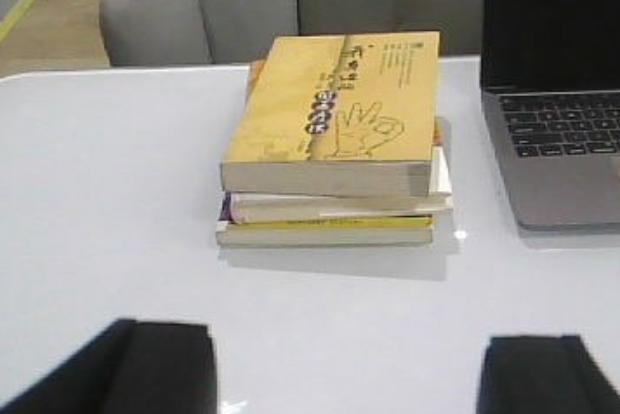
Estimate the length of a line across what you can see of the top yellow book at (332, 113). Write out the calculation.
Real span ≈ 14.3 cm
Edges: (244, 113), (433, 113)
Span in pixels = 433 - 244 = 189 px
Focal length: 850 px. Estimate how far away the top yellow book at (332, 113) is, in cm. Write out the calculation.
Distance = focal length × real span / span in pixels = 850 × 14.3 / 189 = 64.3 cm
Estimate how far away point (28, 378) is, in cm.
51.0
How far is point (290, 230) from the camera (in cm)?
60.3
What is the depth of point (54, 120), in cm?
77.4
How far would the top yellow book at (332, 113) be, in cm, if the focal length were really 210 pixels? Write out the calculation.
Distance = focal length × real span / span in pixels = 210 × 14.3 / 189 = 15.9 cm
